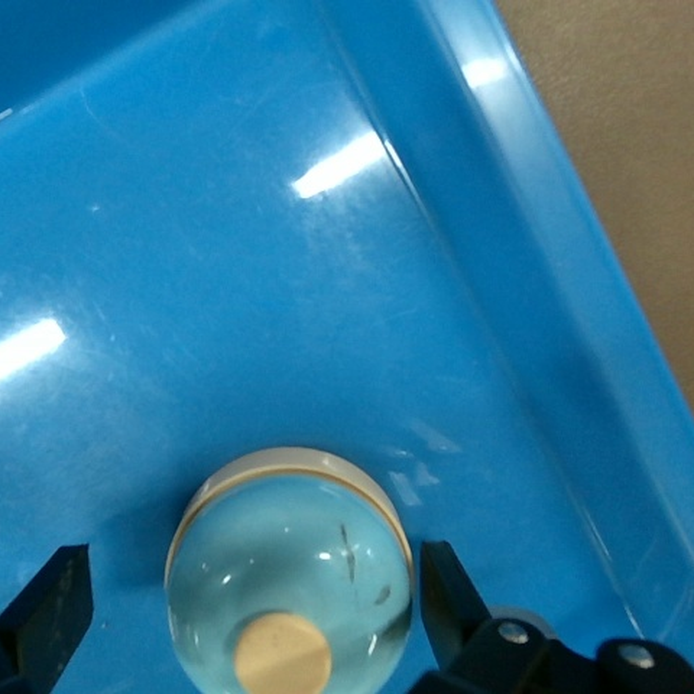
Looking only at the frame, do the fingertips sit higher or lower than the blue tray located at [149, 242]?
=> lower
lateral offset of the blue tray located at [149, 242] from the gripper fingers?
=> left: 2.6cm
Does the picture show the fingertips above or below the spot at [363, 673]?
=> above
